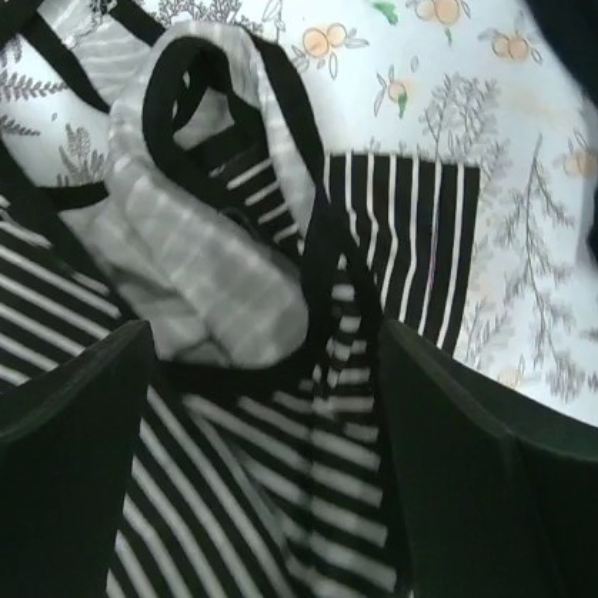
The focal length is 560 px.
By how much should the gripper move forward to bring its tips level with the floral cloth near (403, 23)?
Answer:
0.16 meters
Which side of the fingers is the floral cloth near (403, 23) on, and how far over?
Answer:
0.06 meters to the right
